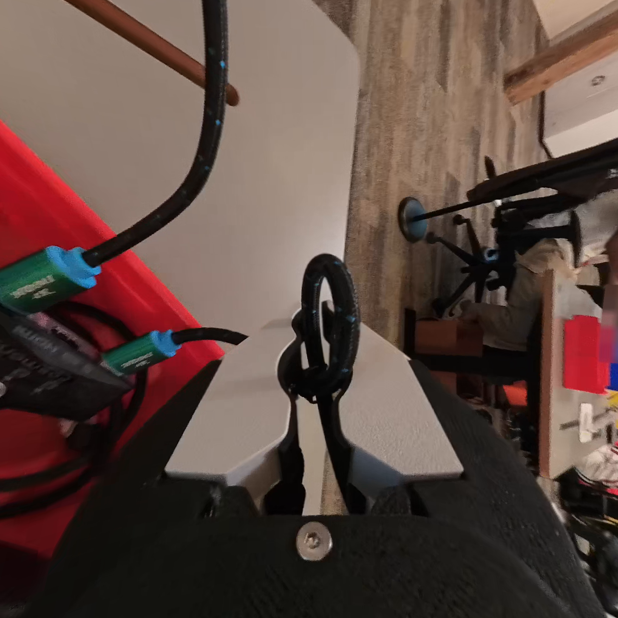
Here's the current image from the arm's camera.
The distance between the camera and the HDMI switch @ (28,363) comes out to 0.13 metres.
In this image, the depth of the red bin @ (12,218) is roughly 0.18 metres.
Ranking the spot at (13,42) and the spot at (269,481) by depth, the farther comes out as the spot at (13,42).
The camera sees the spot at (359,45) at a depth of 1.54 metres.
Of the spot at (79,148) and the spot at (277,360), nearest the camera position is the spot at (277,360).
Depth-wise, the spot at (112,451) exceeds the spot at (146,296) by 0.03 metres.
